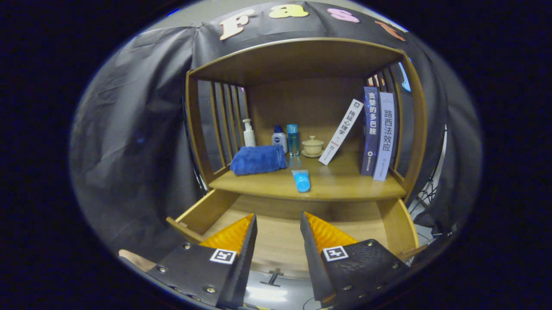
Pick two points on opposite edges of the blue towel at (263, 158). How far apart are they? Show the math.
Actual size ~ 16.4 cm
Opposite edges: (231, 162), (284, 156)
Apparent size = sqrt((284 - 231)**2 + (162 - 156)**2) = 53 px
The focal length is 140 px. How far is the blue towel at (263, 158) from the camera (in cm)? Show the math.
Distance from the camera = focal length * actual size / apparent size = 140 * 16.4 / 53 = 43.3 cm
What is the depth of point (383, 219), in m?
0.281
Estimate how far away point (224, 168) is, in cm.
45.0
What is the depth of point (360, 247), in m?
0.062
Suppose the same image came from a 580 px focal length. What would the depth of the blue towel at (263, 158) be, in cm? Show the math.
Distance from the camera = focal length * actual size / apparent size = 580 * 16.4 / 53 = 179.5 cm
